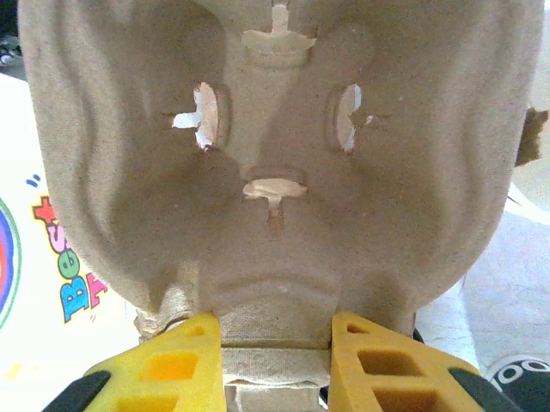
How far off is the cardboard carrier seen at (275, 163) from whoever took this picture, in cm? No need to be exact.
Approximately 12 centimeters.

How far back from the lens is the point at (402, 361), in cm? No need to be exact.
About 7 centimeters from the camera.

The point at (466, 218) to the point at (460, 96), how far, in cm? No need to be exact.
Close to 3 centimeters.

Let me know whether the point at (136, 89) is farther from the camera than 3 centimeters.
Yes.

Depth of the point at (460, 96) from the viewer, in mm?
About 75 millimeters from the camera.

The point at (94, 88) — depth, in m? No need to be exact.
I'd estimate 0.07 meters.

